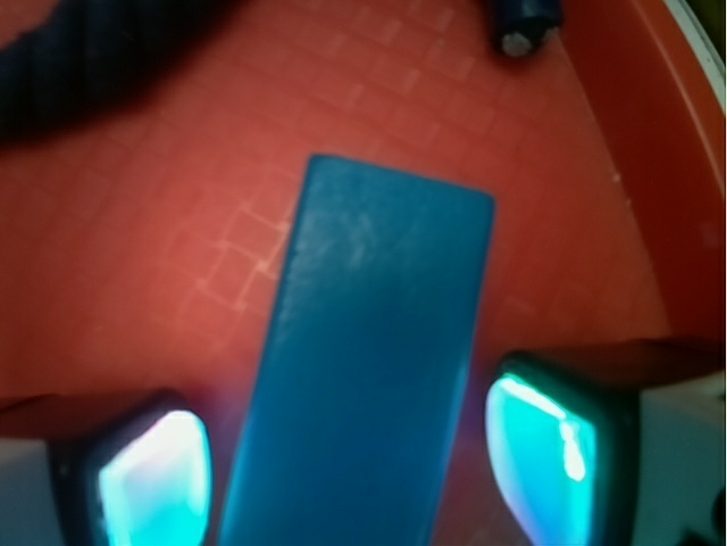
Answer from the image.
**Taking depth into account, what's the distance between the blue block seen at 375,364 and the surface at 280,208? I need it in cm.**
3.5 centimetres

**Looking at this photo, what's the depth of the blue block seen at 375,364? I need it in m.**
0.067 metres

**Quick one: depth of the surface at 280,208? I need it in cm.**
7.4 centimetres

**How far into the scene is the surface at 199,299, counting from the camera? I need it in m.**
0.072 metres

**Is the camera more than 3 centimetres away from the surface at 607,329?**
yes

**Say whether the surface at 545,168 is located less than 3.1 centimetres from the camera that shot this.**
no

